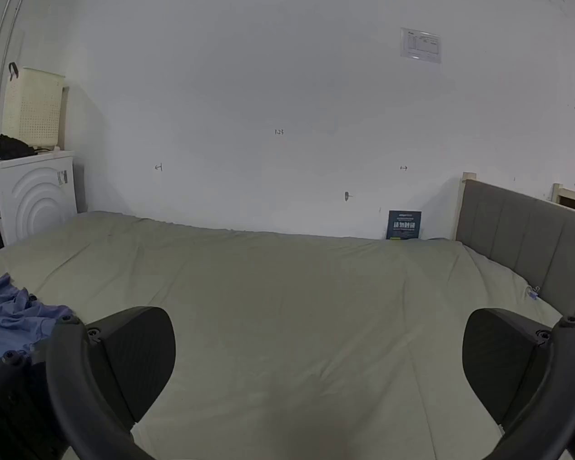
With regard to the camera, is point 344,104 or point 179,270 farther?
point 344,104

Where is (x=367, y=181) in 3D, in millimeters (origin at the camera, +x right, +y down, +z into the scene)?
(379, -227, 1169)

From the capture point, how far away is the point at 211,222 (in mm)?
1303

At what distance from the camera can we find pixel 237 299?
2.236ft

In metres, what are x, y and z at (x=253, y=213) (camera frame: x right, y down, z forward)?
(-0.170, -0.080, 1.265)

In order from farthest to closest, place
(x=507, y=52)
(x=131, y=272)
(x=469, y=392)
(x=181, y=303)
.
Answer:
1. (x=507, y=52)
2. (x=131, y=272)
3. (x=181, y=303)
4. (x=469, y=392)

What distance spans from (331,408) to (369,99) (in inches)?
46.12

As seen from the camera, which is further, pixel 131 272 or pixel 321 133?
pixel 321 133

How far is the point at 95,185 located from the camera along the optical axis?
132.7 cm

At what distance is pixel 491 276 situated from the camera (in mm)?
684

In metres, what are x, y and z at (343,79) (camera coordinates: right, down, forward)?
(0.246, -0.691, 1.024)

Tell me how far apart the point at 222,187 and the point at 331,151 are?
558 millimetres

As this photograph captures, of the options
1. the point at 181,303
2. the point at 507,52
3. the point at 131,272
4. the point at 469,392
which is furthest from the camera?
the point at 507,52

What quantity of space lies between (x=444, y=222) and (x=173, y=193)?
1.440 meters

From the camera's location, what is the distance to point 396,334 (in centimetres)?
54.1

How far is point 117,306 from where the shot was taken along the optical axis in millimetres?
571

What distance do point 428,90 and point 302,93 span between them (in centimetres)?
62.7

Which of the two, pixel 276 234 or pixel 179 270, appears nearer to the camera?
pixel 179 270

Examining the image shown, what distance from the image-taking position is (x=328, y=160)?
3.786ft

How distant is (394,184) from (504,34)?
1160mm

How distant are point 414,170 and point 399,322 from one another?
83.0 centimetres

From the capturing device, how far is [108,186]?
1.315 meters

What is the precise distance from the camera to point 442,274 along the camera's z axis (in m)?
0.770
